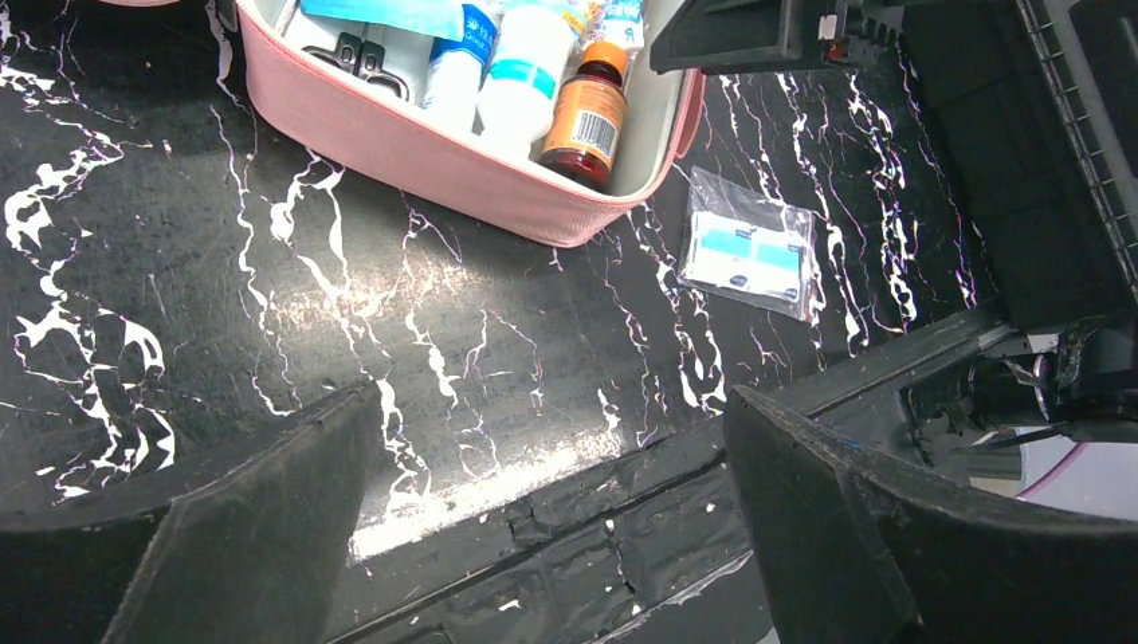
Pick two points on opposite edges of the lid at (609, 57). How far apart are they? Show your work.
True span ≈ 2.7 cm
Edges: (586, 49), (627, 63)
Span in the image = √((627 − 586)² + (63 − 49)²) = 43 px
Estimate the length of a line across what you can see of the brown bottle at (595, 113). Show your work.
True span ≈ 4.2 cm
Edges: (557, 101), (623, 122)
Span in the image = √((623 − 557)² + (122 − 101)²) = 69 px
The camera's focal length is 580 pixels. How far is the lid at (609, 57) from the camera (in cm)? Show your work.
Depth = focal length × true span ÷ span in the image = 580 × 2.7 ÷ 43 = 36.4 cm
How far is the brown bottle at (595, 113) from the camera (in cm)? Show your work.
Depth = focal length × true span ÷ span in the image = 580 × 4.2 ÷ 69 = 35.3 cm
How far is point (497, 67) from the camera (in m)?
0.33
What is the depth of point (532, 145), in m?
0.36
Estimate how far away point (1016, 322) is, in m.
0.57
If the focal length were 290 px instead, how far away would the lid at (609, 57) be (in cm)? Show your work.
Depth = focal length × true span ÷ span in the image = 290 × 2.7 ÷ 43 = 18.2 cm
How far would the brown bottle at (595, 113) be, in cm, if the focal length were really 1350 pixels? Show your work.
Depth = focal length × true span ÷ span in the image = 1350 × 4.2 ÷ 69 = 82.2 cm
